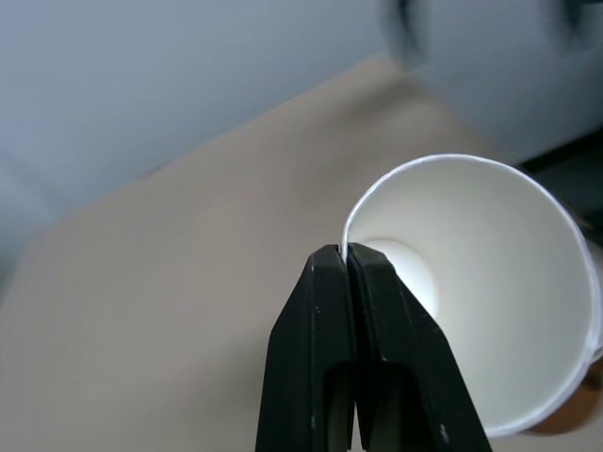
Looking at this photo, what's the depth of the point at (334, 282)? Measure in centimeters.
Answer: 7.2 centimeters
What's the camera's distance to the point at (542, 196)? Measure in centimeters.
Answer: 9.8 centimeters
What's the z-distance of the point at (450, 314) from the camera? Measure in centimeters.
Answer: 14.6 centimeters
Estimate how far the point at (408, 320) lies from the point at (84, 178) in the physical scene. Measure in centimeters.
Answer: 93.6 centimeters
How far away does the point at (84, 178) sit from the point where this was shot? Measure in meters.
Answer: 0.837 meters
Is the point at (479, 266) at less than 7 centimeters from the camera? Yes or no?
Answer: no
